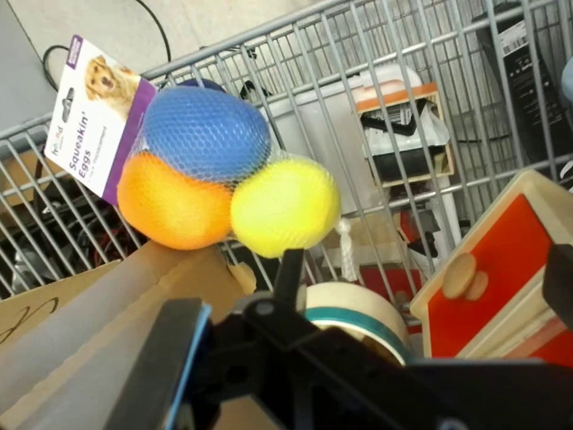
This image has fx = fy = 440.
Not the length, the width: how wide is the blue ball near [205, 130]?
approx. 5.9 centimetres

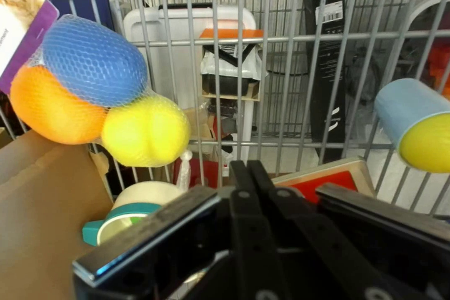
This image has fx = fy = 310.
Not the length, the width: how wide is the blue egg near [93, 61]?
approx. 5.7 centimetres

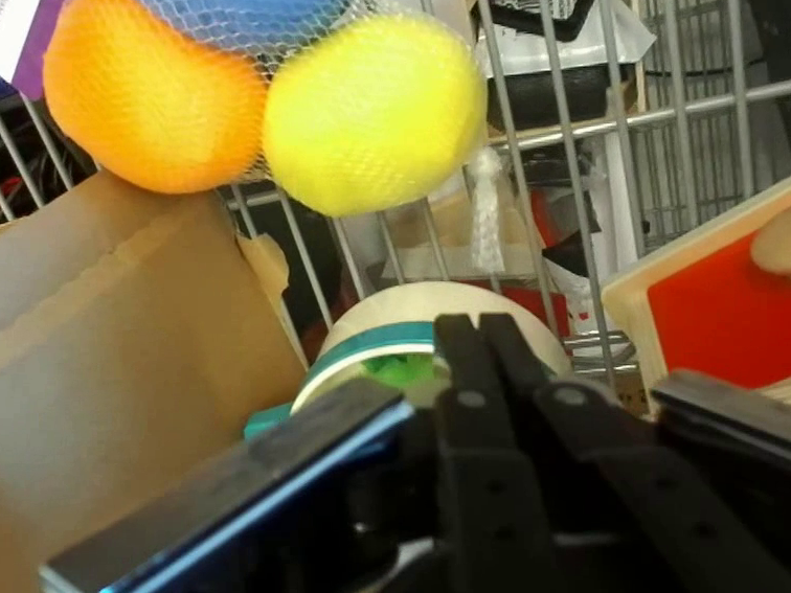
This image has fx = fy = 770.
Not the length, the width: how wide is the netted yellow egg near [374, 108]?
approx. 8.0 centimetres

